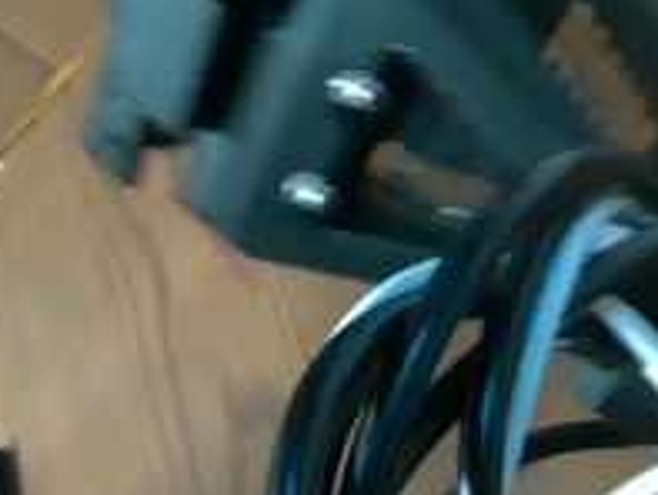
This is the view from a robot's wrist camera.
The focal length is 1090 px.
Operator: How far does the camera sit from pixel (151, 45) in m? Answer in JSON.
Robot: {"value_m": 0.174}
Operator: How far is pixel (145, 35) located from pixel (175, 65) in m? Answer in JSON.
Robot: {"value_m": 0.007}
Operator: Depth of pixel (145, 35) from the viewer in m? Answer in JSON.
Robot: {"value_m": 0.173}
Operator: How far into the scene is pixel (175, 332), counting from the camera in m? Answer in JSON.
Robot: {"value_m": 0.620}
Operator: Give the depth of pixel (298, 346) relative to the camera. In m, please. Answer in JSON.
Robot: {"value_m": 0.536}
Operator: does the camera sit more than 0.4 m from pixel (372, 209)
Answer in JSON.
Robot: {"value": false}
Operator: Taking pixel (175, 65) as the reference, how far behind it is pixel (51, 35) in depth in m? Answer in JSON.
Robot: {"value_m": 0.754}
